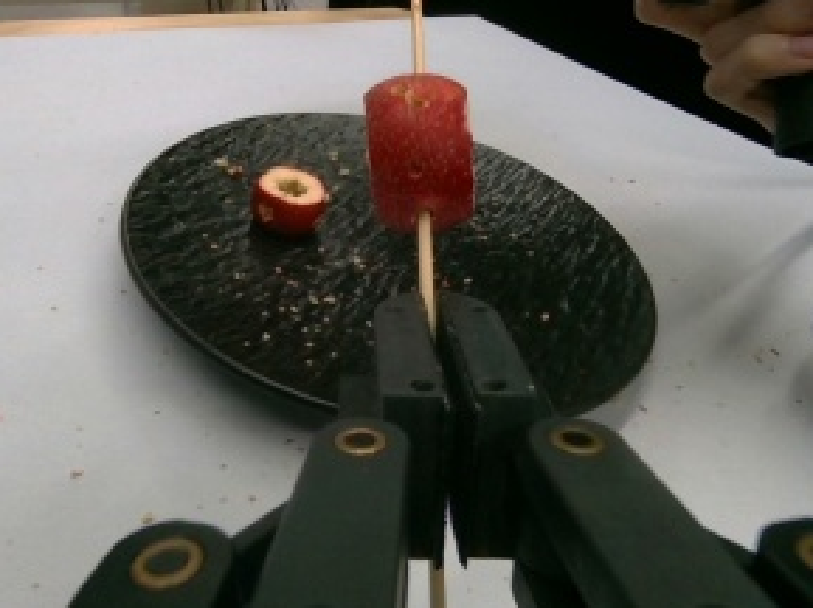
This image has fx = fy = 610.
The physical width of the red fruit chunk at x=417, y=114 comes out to 1.8 centimeters.
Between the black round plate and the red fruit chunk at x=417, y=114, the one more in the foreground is the red fruit chunk.
